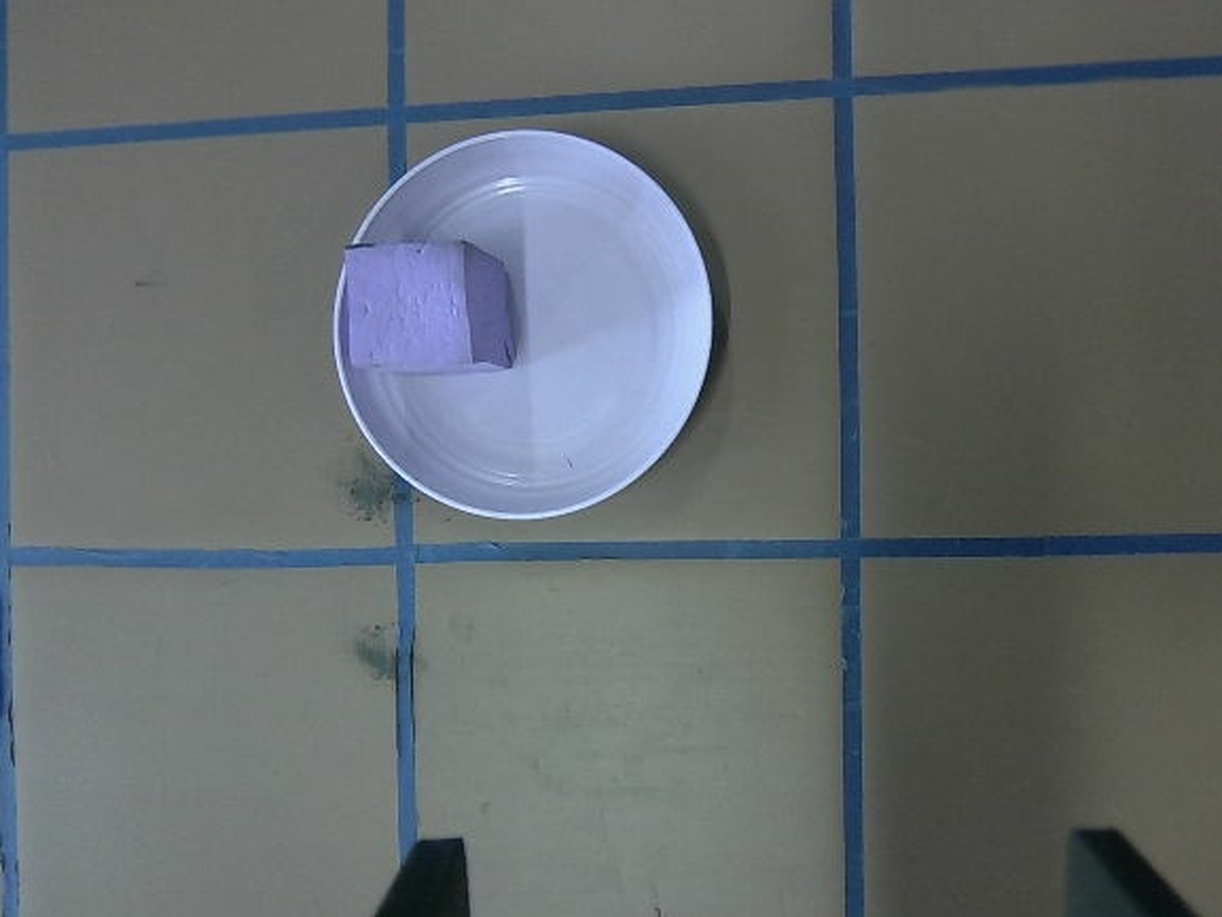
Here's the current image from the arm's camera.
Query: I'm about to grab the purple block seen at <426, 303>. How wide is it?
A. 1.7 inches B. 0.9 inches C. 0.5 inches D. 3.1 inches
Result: D
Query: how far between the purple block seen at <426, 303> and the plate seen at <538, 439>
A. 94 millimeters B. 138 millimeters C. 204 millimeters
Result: A
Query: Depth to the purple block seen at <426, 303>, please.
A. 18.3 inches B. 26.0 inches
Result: A
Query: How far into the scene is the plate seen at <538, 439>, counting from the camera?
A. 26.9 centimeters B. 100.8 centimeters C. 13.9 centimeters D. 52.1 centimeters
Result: D
